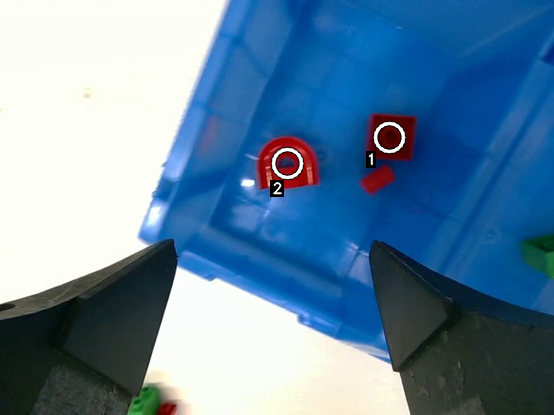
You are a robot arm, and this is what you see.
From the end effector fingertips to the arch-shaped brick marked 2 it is 12.9 centimeters.
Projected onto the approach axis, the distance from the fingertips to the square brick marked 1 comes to 12.3 centimeters.
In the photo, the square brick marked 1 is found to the right of the gripper.
